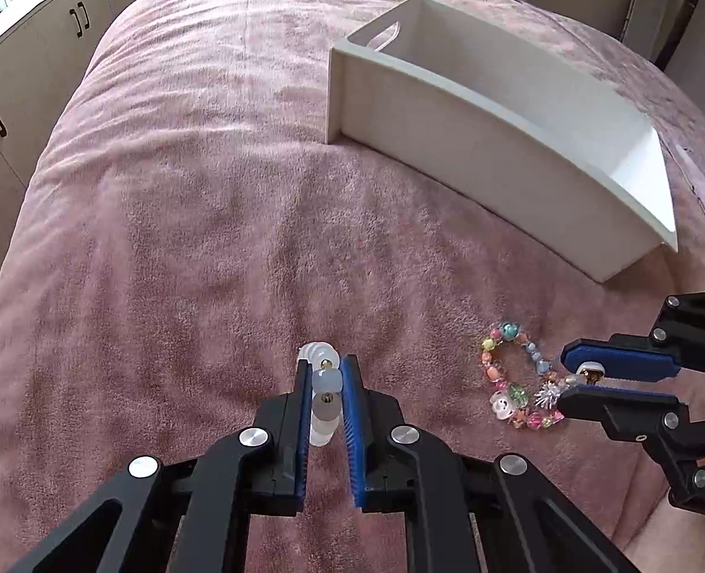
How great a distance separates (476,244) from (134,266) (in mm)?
249

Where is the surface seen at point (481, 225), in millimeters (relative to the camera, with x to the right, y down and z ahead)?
(104, -48, 268)

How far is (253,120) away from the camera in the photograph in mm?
282

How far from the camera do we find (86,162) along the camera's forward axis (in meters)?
0.24

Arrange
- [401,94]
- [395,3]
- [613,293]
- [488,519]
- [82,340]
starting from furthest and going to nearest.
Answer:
[395,3], [613,293], [401,94], [82,340], [488,519]

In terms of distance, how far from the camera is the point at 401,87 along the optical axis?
0.22 metres

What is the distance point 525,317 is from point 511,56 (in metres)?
0.26

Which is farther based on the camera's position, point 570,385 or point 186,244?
point 186,244

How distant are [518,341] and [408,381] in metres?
0.09

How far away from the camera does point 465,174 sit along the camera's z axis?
26.2cm

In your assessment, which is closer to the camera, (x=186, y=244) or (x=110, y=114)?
(x=186, y=244)

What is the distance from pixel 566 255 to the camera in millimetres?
266

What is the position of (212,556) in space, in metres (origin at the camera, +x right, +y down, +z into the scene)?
(-0.022, 0.046, 0.043)

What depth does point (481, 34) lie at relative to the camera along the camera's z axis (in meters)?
0.27

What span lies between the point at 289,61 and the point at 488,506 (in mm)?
412

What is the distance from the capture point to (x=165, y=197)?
23.4 centimetres

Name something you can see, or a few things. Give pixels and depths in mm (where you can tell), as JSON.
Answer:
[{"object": "colourful bead bracelet", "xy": [518, 379]}, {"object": "white open tray", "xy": [489, 142], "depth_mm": 220}, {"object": "white bead bracelet", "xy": [326, 380]}]

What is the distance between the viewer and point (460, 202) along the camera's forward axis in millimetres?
277
